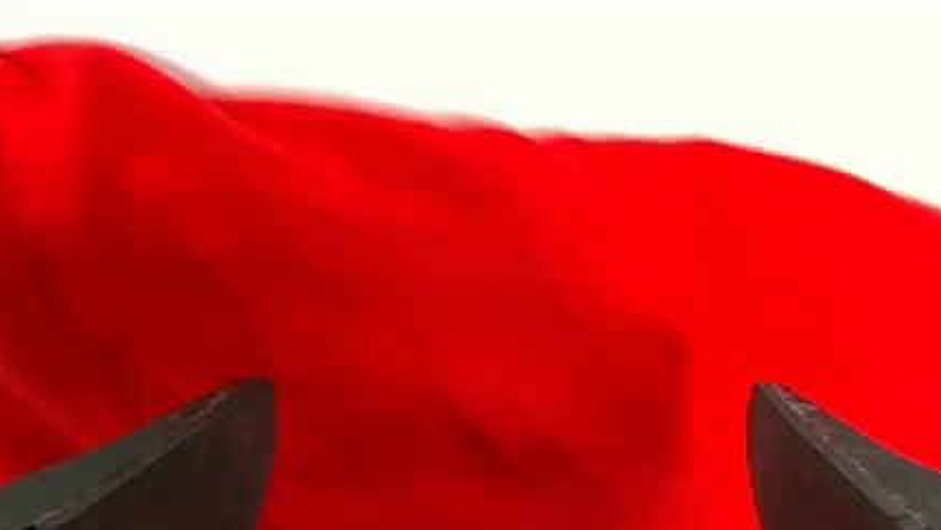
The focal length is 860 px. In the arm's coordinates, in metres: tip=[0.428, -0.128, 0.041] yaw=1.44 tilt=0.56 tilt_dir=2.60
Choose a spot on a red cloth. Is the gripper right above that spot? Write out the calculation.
Red cloth: at (513, 340)
Going straight down, the gripper lands at: (485, 354)
Gap right in the picture ≈ 0.006 m
Gap up in the picture ≈ 0.003 m
Picture right, in the arm's axes = (cos(yaw), sin(yaw)) = (cos(1.44), sin(1.44)) = (0.130, 0.991)
Picture up, in the arm's axes = (-sin(yaw), cos(yaw)) = (-0.991, 0.130)
Move = gap right × picture right + gap up × picture up = 0.006 × (0.130, 0.991) + 0.003 × (-0.991, 0.130) = (-0.002, 0.006) m
Target = tip + move = (0.428, -0.128) + (-0.002, 0.006) = (0.426, -0.122) m
Distance to move = √((-0.002)² + 0.006²) = 0.006 m
Lined up (within 0.02 m)? 0.006 < 0.02, so yes
